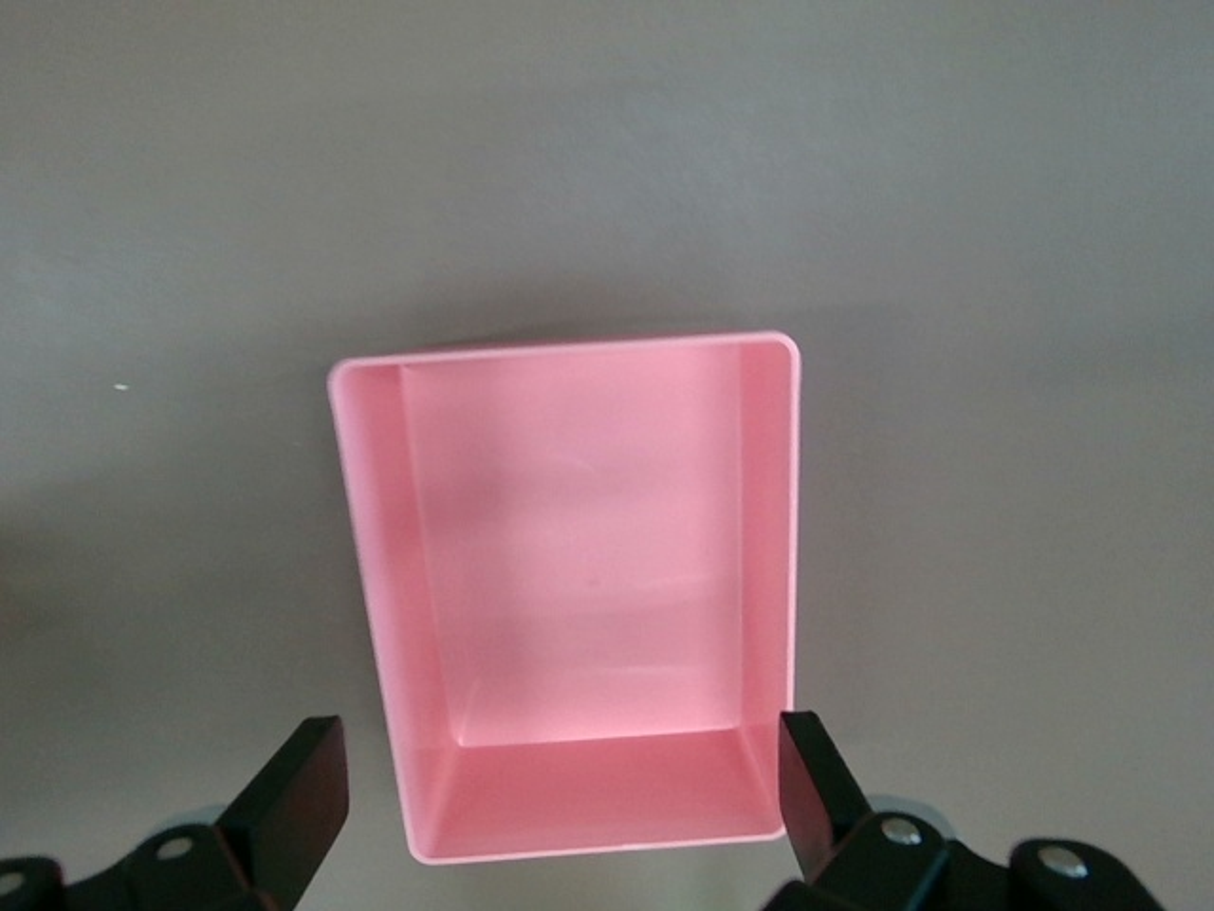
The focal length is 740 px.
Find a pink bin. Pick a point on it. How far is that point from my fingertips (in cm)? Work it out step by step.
Where the fingertips would meet: at (563, 725), depth ≈ 16.4 cm
Pink bin: at (568, 572), depth ≈ 51.3 cm
Ahead = object depth - fingertip depth = 51.3 - 16.4 = 34.9 cm
Right of the fingertips ≈ -1.9 cm
Down from the fingertips ≈ 2.0 cm
Total distance = √(ahead² + right² + down²) = √(34.9² + (-1.9)² + 2.0²) = 35.0 cm
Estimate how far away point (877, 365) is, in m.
0.48
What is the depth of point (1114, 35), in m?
0.43
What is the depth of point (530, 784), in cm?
51.9
